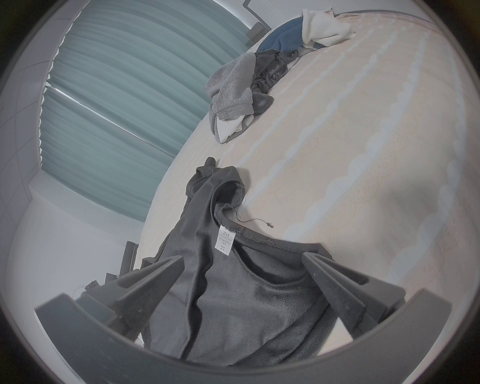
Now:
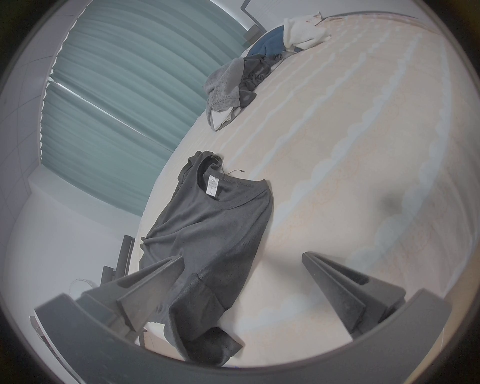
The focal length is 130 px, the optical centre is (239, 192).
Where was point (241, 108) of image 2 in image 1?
[254, 116]
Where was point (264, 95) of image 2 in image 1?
[286, 101]
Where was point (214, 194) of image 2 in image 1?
[228, 250]
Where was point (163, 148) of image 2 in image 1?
[163, 152]
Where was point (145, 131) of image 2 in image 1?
[144, 135]
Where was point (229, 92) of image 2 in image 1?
[239, 95]
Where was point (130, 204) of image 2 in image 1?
[132, 210]
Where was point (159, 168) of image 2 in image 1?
[160, 173]
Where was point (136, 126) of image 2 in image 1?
[135, 130]
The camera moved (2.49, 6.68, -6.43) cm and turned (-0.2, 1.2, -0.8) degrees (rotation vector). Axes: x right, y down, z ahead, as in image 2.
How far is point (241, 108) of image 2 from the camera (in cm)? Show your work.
In image 1: (254, 116)
Lens distortion: too large to triangulate
Depth by eye ≈ 33.2 cm
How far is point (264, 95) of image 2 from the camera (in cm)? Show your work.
In image 1: (286, 101)
Lens distortion: too large to triangulate
Depth by eye ≈ 27.0 cm
